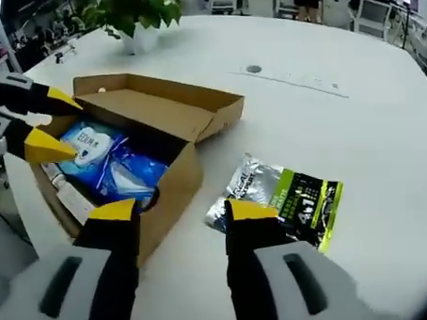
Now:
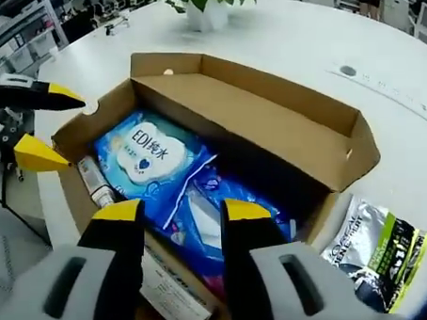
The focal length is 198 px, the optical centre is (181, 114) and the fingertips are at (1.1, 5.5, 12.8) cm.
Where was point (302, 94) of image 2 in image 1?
[197, 92]
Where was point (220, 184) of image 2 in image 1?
[130, 155]
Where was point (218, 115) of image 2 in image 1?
[134, 114]
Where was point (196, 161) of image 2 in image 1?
[114, 143]
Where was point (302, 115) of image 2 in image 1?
[193, 106]
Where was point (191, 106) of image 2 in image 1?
[116, 111]
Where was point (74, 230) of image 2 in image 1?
[49, 214]
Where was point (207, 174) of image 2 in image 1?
[124, 151]
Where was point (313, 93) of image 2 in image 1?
[205, 90]
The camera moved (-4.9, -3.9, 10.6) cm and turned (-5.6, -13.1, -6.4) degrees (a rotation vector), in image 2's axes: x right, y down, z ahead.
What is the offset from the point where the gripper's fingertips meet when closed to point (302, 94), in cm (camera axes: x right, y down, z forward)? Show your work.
In image 1: (197, 92)
Lens distortion: too large to triangulate
Depth ≈ 24.1 cm
Right of the camera ≈ 17.1 cm
Down from the camera ≈ -2.8 cm
From the fingertips = (right, down, depth) - fingertips = (17.1, -2.8, 24.1) - (1.1, 5.5, 12.8) = (16.0, -8.3, 11.3) cm
Would closing now pinch that exact spot? no
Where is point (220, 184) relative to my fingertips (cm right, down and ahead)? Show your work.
In image 1: (130, 155)
Lens distortion: small
With the camera's turn undone = (130, 155) rotated by (5.6, 13.1, 6.4) degrees = (174, 131)
Shift in y = 131 - 184 = -53 px
Pixels from centre = 131 - 114 = 17 px
Depth = (focal length * move down - pixels from centre * move ahead) / shift = (198 * (-3.9) - 17 * 10.6) / (-53) = (-772.2 - 180.2) / (-53) = -952.4 / (-53) = 18.0 cm
Right of the camera ≈ 3.8 cm
Down from the camera ≈ 6.7 cm
From the fingertips = (right, down, depth) - fingertips = (3.8, 6.7, 18.0) - (1.1, 5.5, 12.8) = (2.7, 1.2, 5.2) cm
Would closing now pinch that exact spot? no
